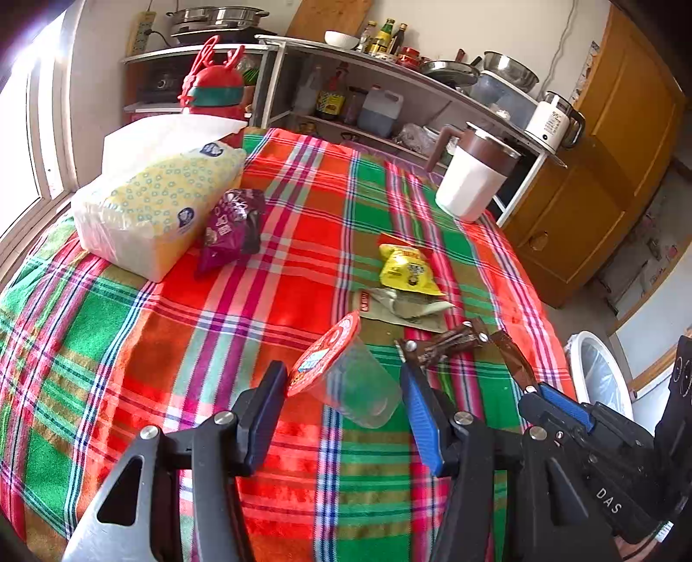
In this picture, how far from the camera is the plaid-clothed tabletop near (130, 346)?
117 mm
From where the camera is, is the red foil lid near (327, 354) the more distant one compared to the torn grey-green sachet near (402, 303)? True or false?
False
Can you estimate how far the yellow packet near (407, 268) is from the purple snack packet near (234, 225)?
127 mm
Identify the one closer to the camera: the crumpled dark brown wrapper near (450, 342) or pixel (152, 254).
Pixel (152, 254)
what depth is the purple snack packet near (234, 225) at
160 mm
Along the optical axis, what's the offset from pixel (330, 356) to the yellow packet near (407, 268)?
97 mm
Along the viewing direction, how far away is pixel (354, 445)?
128 mm
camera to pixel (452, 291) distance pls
232 mm
